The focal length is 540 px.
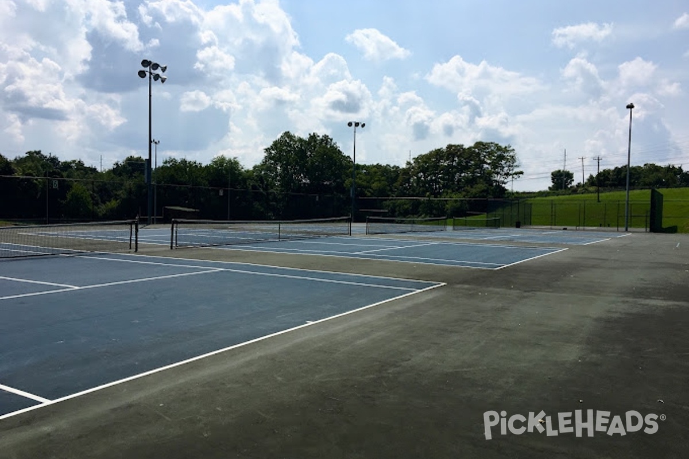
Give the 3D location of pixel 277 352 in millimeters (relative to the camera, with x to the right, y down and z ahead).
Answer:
(-858, 1566, 6848)

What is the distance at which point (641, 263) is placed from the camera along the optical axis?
1947cm

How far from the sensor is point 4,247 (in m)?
21.9

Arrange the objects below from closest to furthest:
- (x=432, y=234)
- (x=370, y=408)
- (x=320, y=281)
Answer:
(x=370, y=408)
(x=320, y=281)
(x=432, y=234)

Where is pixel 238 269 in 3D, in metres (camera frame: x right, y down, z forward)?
(-2.98, 1.14, 15.17)

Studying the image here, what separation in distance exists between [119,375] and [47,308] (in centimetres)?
440

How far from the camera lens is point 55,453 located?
396 cm

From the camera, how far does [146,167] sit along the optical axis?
125 feet

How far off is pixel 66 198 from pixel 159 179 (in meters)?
25.2

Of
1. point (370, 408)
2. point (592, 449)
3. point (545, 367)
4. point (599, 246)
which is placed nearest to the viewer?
point (592, 449)

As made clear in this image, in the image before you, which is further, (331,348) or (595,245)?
(595,245)

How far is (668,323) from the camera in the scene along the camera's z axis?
8844 mm

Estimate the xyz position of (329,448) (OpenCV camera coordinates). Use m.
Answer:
(-0.11, 1.68, 4.12)

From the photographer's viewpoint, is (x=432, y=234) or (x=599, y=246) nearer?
(x=599, y=246)

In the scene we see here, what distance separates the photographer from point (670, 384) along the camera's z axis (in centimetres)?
573

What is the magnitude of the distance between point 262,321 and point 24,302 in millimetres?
4672

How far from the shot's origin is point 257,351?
22.5ft

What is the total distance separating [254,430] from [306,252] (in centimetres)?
1668

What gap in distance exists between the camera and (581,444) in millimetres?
4289

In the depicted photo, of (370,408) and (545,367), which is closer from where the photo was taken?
(370,408)

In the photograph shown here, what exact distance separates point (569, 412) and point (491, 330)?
3329 millimetres

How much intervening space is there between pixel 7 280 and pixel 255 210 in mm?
41563

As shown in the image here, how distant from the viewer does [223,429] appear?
444cm
